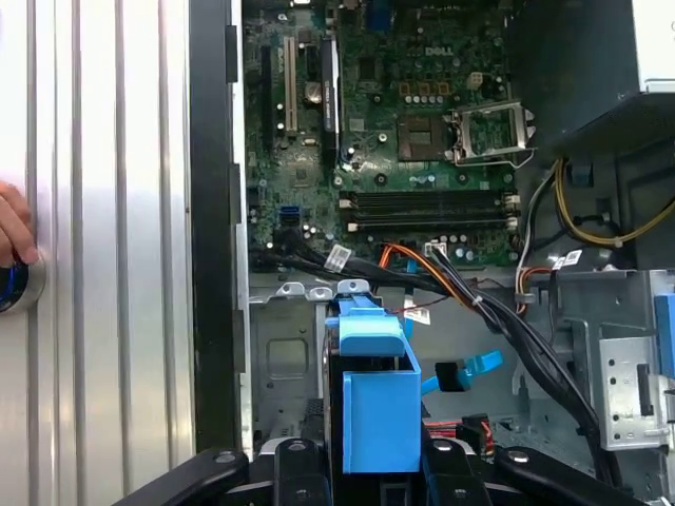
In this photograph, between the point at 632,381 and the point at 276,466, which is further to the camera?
the point at 632,381

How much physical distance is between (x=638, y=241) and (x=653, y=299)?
0.564 ft

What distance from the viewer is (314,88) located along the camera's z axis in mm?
371

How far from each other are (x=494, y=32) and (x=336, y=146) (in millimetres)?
215

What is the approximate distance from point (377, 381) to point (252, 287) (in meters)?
0.276

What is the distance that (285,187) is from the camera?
371 mm

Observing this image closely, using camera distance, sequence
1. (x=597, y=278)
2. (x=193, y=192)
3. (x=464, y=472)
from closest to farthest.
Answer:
1. (x=464, y=472)
2. (x=193, y=192)
3. (x=597, y=278)

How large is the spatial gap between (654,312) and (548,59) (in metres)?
0.216

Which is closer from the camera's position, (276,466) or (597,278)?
(276,466)

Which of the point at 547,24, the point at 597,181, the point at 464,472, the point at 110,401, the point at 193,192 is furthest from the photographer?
the point at 597,181

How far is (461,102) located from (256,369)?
307 mm

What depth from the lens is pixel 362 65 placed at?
383 millimetres

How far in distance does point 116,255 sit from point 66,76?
0.578 ft

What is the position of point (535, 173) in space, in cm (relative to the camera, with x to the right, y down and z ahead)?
(19.0, -8.0, 39.4)

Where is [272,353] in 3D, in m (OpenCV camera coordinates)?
(-0.056, 0.086, 0.375)

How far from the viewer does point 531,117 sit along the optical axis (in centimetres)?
35.9

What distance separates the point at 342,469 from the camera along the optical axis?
113mm

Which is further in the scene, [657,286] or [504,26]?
[504,26]

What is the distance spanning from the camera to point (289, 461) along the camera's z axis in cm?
10.7

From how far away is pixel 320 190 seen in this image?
37.3cm

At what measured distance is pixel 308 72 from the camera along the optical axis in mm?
373

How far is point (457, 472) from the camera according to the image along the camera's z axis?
100 mm

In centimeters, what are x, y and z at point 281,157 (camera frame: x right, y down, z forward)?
(-4.8, -8.9, 37.3)
